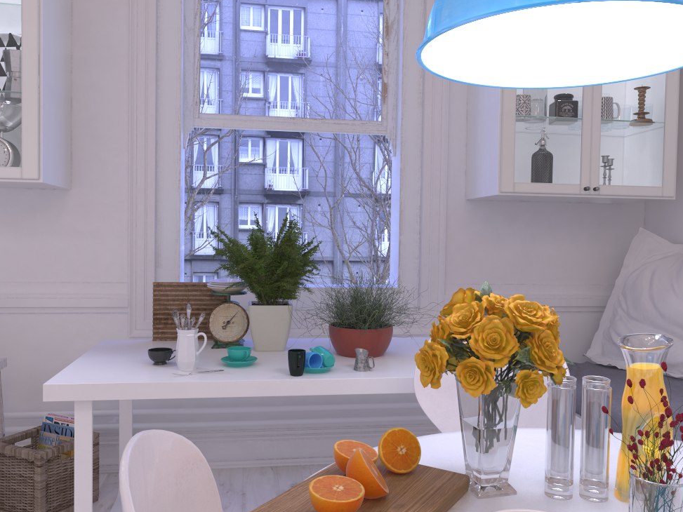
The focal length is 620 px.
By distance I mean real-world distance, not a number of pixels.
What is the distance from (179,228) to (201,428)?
919mm

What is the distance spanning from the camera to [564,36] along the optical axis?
4.66ft

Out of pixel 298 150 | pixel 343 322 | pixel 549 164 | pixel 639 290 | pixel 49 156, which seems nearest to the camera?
pixel 343 322

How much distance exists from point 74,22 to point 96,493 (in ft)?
6.46

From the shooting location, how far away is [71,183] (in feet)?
8.92

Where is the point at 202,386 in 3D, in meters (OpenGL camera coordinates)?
(-0.41, -0.38, -1.84)

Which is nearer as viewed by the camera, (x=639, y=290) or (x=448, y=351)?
(x=448, y=351)

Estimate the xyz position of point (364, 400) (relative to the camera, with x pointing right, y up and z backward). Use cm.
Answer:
(11, -69, -295)

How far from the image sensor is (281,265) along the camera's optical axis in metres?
2.31

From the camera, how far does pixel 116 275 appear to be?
2.76 m

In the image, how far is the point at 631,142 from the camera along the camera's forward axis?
2.68 metres

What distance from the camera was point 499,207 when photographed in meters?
3.02

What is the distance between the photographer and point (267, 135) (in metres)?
6.14

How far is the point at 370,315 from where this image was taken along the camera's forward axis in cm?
222

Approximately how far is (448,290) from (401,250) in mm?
294

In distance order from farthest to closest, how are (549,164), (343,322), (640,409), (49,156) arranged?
(549,164), (49,156), (343,322), (640,409)

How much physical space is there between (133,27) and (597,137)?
2.06 m

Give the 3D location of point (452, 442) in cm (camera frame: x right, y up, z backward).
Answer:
(23, -39, -130)

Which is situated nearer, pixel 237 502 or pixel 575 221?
pixel 237 502

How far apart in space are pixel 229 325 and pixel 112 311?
689mm

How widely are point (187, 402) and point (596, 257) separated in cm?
209

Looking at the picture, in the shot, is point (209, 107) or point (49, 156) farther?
point (209, 107)

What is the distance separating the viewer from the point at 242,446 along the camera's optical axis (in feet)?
9.39
